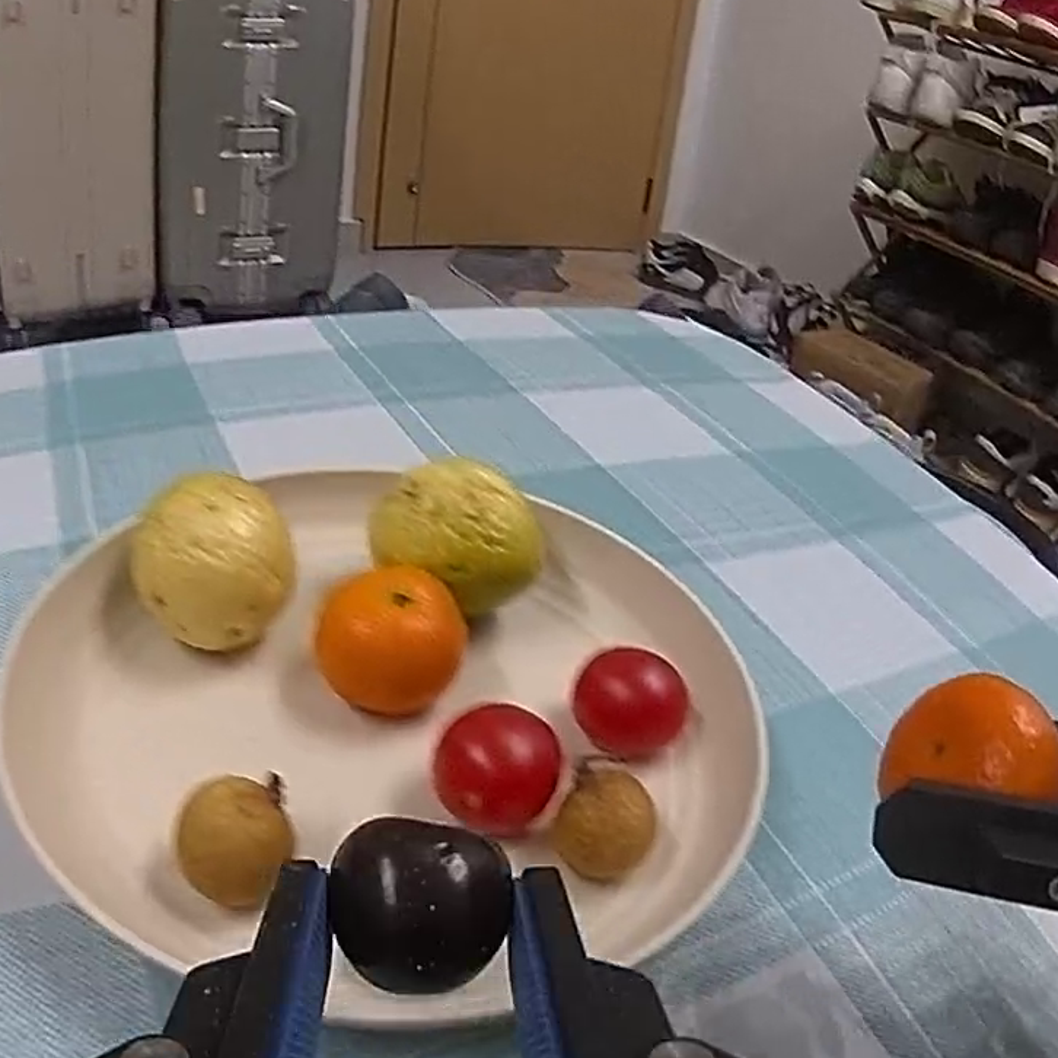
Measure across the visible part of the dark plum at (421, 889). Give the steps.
Actual size ≈ 2.6 cm
Edges: (421, 821), (421, 996)
Size in pixels = 996 − 821 = 175 px
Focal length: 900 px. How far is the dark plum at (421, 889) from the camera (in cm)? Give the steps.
Distance = focal length × actual size / size in pixels = 900 × 2.6 / 175 = 13.4 cm
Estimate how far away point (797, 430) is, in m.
0.52
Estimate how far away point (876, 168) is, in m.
1.67
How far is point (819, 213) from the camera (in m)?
2.10
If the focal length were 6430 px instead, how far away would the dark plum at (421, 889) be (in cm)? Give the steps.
Distance = focal length × actual size / size in pixels = 6430 × 2.6 / 175 = 95.5 cm
